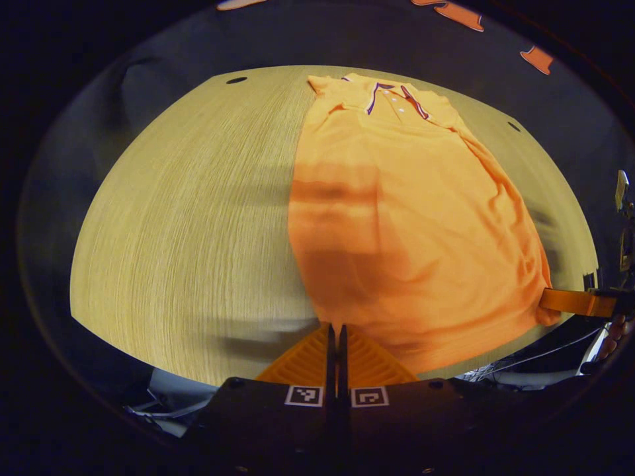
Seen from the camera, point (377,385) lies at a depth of 7 centimetres.
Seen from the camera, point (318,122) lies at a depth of 24 centimetres.
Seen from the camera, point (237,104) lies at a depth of 29 centimetres.
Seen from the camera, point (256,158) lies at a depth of 21 centimetres.
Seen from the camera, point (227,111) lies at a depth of 28 centimetres.
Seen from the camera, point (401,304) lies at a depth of 15 centimetres.
